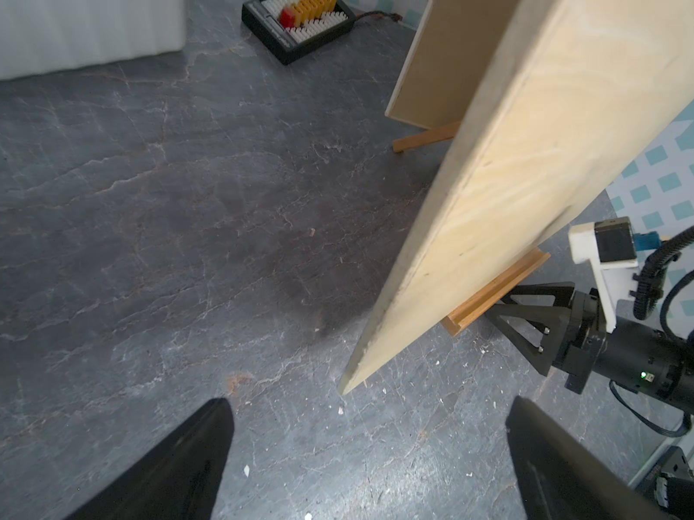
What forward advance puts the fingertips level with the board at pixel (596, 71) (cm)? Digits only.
4.3
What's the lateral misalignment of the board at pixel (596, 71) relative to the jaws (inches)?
right 2.8
